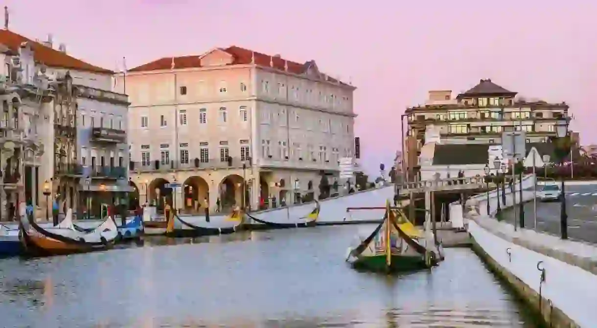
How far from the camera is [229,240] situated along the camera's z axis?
61.8 meters

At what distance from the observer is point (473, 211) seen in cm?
4994

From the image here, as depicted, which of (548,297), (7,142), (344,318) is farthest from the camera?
(7,142)

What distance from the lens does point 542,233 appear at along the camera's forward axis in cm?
2389

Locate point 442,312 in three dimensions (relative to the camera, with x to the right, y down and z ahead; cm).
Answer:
(294, 303, 2305)

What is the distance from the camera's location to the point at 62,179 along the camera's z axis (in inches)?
2869

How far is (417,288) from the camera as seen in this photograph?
93.0 feet

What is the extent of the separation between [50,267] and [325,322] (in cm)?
1941

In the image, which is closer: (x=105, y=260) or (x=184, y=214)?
(x=105, y=260)

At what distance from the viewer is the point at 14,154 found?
64438mm

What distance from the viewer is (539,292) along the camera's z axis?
1955cm

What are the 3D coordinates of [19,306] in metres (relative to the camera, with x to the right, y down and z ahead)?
(-6.29, 3.22, 25.48)

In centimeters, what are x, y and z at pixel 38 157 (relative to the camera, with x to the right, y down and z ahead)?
(-1592, -39, 6938)

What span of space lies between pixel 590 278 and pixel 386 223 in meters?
17.4

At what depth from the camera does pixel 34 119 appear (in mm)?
69438

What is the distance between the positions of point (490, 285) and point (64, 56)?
5587 centimetres

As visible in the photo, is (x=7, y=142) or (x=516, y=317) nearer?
(x=516, y=317)

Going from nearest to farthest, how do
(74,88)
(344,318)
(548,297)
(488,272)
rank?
(548,297) < (344,318) < (488,272) < (74,88)

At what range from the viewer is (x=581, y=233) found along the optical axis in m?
29.7

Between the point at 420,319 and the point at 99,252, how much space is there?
2826 cm

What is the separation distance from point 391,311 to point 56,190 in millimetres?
51039

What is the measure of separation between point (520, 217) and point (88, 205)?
52988mm
